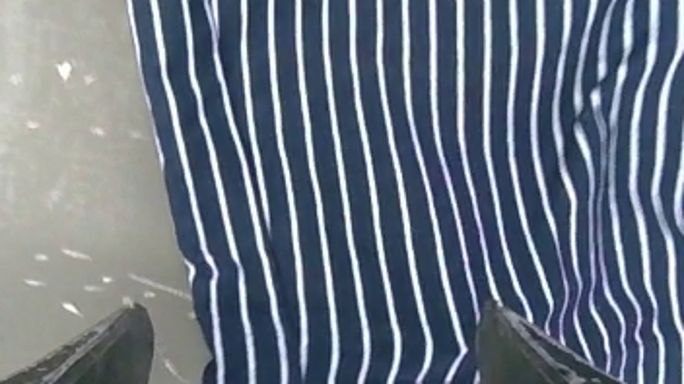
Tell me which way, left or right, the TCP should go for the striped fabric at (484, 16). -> right
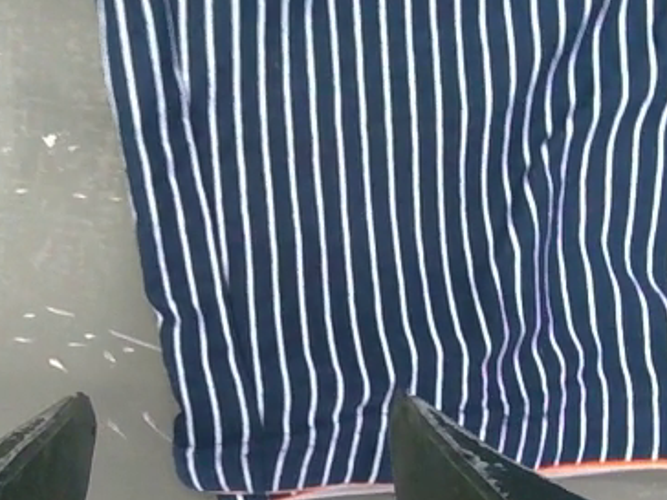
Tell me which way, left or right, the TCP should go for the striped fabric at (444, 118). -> right
